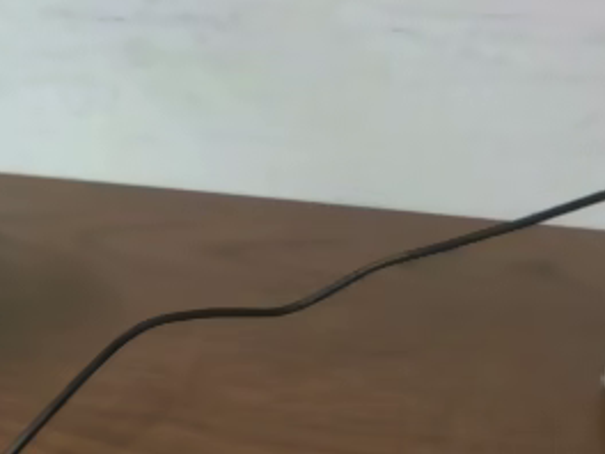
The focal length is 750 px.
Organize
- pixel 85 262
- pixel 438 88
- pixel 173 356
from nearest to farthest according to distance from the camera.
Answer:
pixel 173 356 < pixel 85 262 < pixel 438 88

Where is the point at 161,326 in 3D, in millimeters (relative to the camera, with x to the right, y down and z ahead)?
(-86, 60, 442)

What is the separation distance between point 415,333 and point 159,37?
0.982ft

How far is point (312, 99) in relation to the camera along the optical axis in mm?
575

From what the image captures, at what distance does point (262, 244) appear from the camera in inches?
21.57

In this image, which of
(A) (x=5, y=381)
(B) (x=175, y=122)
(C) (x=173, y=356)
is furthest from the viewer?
(B) (x=175, y=122)

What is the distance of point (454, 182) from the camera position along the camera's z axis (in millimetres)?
586

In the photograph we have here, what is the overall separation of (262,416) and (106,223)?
9.85 inches

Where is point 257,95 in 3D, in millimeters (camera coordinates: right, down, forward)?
(-36, -100, 580)

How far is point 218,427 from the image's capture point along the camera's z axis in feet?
1.190

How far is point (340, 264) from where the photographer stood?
525 millimetres

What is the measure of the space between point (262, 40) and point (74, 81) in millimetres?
158

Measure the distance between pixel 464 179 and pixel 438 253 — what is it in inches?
2.69

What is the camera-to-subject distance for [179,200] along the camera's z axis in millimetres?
609

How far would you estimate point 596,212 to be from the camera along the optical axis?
0.592 m

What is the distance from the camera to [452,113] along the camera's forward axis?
565 mm

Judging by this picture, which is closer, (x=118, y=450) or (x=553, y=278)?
(x=118, y=450)

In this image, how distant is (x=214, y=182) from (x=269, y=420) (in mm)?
285

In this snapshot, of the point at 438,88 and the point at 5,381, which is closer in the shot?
the point at 5,381

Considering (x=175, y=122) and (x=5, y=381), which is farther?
(x=175, y=122)

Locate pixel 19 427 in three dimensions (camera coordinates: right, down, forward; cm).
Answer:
(-14.1, 9.9, 35.1)

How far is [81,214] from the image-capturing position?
57.7 cm
